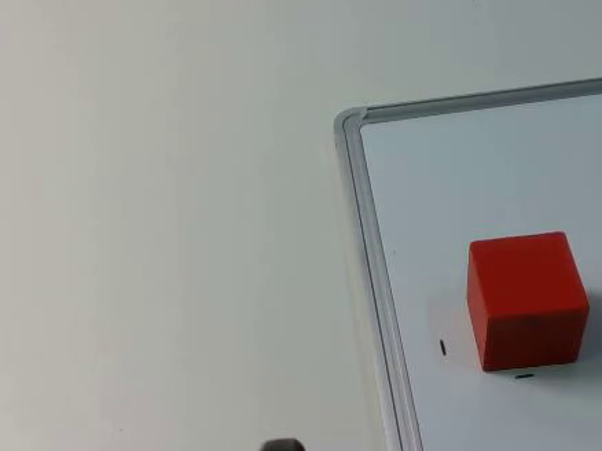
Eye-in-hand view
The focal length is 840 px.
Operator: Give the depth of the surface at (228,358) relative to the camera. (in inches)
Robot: 18.3 in, roughly.
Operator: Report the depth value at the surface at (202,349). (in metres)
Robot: Roughly 0.470 m from the viewpoint.
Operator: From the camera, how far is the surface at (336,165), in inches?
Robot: It's 22.2 in away.
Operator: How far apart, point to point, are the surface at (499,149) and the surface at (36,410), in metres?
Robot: Just about 0.325 m.
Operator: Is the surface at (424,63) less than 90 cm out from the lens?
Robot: Yes
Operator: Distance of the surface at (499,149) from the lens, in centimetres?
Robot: The surface at (499,149) sits about 55.4 cm away.
